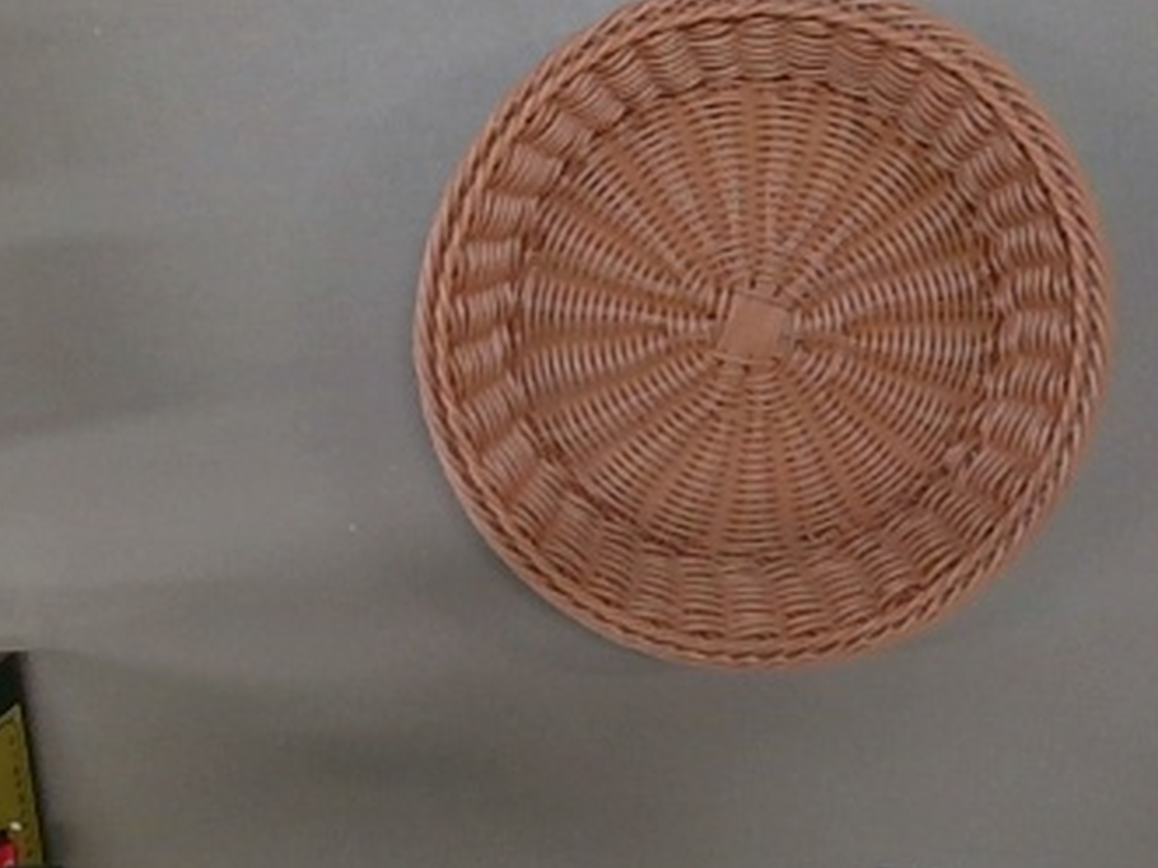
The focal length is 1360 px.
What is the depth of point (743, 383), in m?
0.623
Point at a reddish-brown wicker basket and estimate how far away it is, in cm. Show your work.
Pixel: (764, 288)
Edges: (418, 320), (1107, 320)
Size in the image = 1107 - 418 = 689 px
Actual size ~ 29.1 cm
Distance from the camera = focal length * actual size / size in the image = 1360 * 29.1 / 689 = 57.4 cm
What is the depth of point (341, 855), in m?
0.680
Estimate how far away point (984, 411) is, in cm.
61.1
